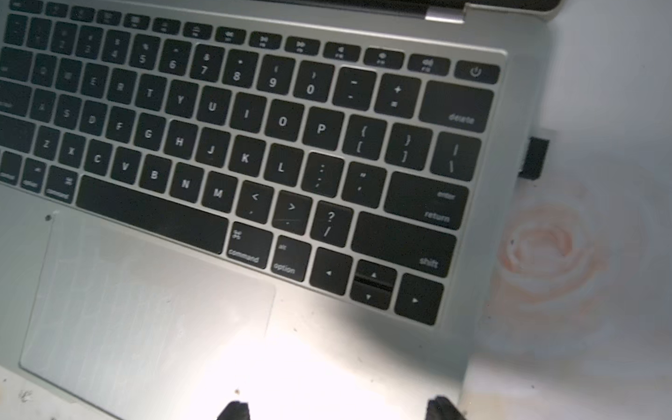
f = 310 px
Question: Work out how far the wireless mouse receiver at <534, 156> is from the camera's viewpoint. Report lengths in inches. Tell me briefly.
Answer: The wireless mouse receiver at <534, 156> sits 5.0 in from the camera.

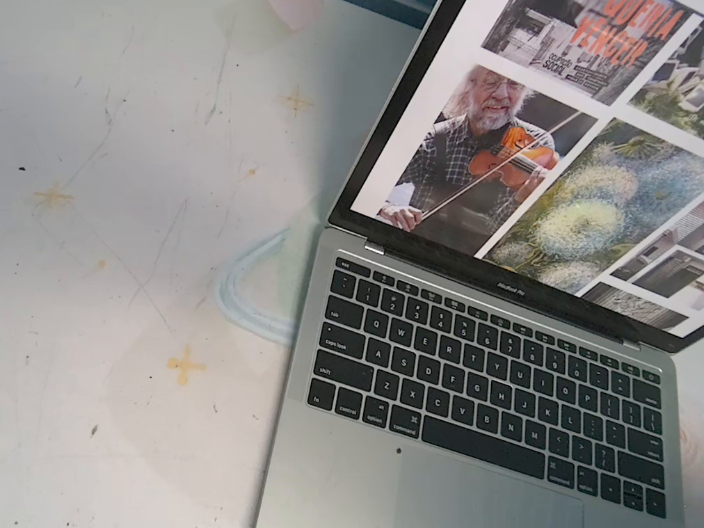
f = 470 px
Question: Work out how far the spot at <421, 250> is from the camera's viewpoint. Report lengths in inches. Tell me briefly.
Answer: The spot at <421, 250> sits 13.8 in from the camera.

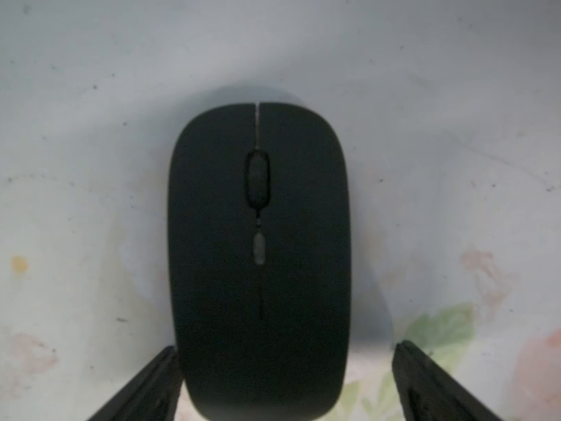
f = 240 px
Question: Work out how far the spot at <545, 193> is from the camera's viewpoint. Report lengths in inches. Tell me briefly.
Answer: The spot at <545, 193> sits 3.5 in from the camera.

